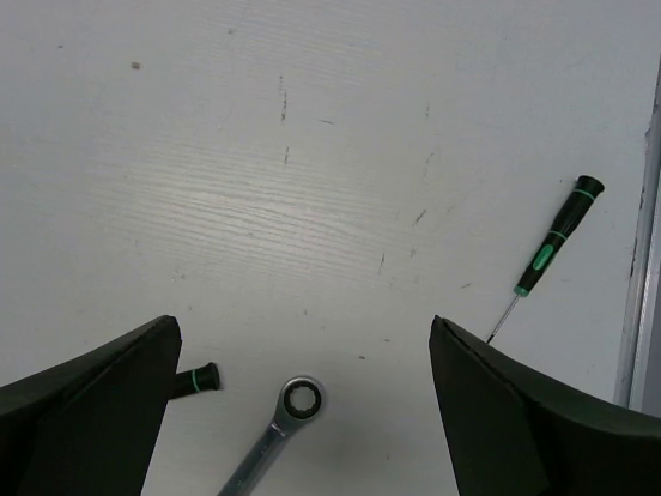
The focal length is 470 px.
If the gripper moved sideways into the long screwdriver at pixel (588, 188), which side of the gripper, right or left, would lead into the contact, as the camera sees it?
right
If this photo were rotated 180 degrees, which would then sit nearer the top edge, the long screwdriver at pixel (588, 188) or the wrench at pixel (290, 419)?
the wrench
Would a gripper moving from the wrench at pixel (290, 419) to the long screwdriver at pixel (588, 188) need to go leftward in the frame?
no
